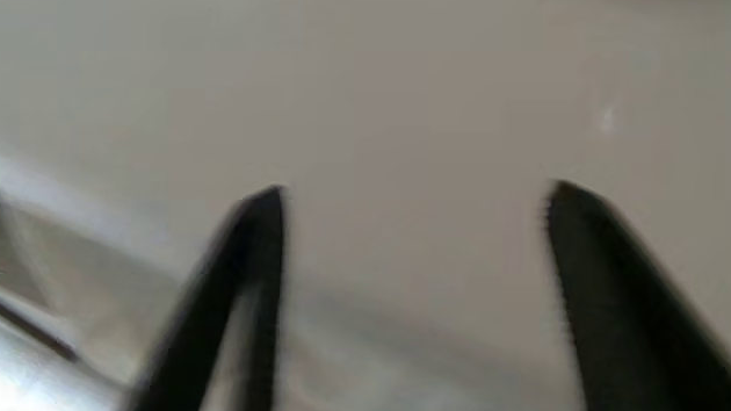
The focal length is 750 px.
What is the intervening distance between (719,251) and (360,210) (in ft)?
0.292

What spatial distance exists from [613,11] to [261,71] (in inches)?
4.09

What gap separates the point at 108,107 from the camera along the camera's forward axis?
0.760 ft

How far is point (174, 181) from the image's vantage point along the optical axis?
0.215 m

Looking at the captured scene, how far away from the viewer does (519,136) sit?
205 mm

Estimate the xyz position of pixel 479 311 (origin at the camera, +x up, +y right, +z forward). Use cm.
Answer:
(-2.6, 2.7, 18.3)

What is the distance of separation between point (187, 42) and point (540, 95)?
0.110 meters

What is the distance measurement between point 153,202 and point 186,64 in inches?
1.91

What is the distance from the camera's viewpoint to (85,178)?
0.724ft

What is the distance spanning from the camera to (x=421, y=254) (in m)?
0.192

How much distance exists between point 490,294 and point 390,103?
0.211ft

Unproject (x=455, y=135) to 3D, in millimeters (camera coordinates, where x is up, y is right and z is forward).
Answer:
(19, 24, 208)

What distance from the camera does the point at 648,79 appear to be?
208 mm

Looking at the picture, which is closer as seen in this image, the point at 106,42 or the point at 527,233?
the point at 527,233

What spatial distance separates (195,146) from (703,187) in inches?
5.40

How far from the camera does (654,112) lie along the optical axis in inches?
7.99

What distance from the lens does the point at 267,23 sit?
23.9 centimetres

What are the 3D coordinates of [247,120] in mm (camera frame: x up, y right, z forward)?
(25, -34, 222)

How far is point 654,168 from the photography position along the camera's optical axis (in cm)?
19.5
